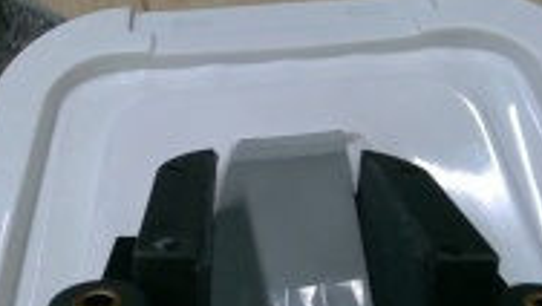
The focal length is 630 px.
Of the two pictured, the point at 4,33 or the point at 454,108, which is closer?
the point at 454,108

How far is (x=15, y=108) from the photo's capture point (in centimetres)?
16.6

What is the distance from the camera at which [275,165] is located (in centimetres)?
10.9

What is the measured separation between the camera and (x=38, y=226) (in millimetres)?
146

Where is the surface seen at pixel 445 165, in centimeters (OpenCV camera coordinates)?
(4.5, 0.3, 16.7)

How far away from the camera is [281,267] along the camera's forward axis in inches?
3.44

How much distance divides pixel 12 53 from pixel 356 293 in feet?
1.019

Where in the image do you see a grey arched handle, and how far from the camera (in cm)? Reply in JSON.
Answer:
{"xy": [292, 275], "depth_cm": 8.6}

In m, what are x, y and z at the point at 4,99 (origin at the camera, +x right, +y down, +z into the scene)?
(-0.074, -0.015, 0.168)

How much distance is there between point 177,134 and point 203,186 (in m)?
0.078

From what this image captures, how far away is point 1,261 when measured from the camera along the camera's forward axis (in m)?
0.125

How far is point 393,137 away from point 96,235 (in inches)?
3.23

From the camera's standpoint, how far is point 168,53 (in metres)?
0.180

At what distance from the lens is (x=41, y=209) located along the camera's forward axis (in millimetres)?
151

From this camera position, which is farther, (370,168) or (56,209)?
(56,209)

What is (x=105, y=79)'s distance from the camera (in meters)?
0.180

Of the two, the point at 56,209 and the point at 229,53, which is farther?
the point at 229,53

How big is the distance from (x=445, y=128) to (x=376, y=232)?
89 millimetres
